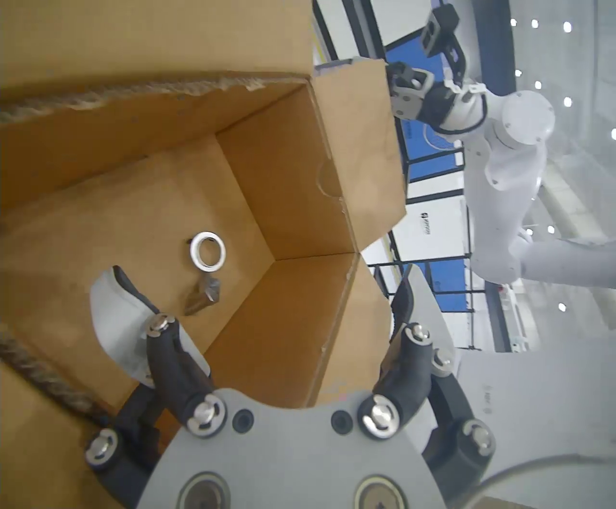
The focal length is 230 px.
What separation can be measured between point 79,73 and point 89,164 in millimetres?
116

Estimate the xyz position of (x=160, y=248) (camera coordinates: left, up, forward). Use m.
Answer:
(0.144, 0.011, 0.244)

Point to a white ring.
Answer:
(207, 250)

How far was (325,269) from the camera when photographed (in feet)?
1.088

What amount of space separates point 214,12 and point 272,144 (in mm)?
186

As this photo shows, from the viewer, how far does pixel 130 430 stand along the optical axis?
0.071 metres

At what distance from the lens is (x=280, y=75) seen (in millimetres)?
185

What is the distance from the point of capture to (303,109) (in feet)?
0.845

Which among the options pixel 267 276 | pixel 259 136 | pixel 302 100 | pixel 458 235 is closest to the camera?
pixel 302 100

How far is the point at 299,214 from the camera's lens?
341mm

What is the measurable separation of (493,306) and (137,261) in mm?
1548

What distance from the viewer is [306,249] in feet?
1.224

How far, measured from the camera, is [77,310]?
0.591ft

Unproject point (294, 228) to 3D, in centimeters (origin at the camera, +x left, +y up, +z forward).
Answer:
(0.1, 4.7, 35.8)

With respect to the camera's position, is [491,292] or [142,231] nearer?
[142,231]

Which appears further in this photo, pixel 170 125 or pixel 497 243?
pixel 497 243

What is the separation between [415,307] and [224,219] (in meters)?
0.280

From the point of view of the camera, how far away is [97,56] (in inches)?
2.91
